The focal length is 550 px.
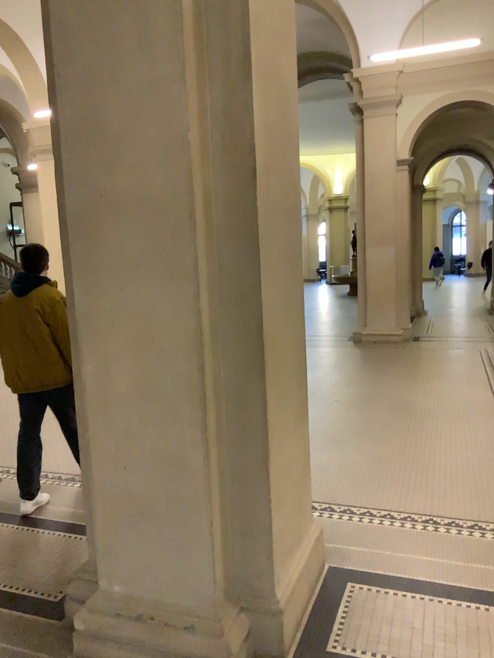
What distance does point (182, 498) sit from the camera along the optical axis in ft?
6.84

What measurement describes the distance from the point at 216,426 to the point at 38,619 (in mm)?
1301

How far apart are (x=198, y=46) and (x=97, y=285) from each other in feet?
3.12

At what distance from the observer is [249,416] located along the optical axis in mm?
2127

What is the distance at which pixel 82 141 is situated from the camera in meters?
2.04

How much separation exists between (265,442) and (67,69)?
1.62 metres

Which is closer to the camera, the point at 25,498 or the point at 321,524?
the point at 321,524

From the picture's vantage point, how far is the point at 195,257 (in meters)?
2.01

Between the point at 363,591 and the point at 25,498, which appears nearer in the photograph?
the point at 363,591

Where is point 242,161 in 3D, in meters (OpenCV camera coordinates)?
(-0.02, -0.59, 2.02)

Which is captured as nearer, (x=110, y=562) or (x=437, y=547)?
(x=110, y=562)

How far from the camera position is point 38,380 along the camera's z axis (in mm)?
3604

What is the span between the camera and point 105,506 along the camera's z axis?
7.31 ft

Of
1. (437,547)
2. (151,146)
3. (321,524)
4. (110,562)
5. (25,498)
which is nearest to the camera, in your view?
(151,146)

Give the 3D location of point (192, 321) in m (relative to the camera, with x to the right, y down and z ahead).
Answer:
(-0.20, 0.00, 2.01)

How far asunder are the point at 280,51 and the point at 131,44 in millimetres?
710

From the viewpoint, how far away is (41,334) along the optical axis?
11.7ft

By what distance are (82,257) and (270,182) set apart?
82 centimetres

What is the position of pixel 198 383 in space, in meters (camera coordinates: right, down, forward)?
(-0.18, 0.23, 2.05)

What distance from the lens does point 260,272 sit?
208cm

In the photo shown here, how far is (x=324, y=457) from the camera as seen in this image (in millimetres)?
4266

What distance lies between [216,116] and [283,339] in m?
0.95

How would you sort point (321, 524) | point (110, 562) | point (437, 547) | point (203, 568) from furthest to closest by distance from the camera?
point (321, 524) → point (437, 547) → point (110, 562) → point (203, 568)
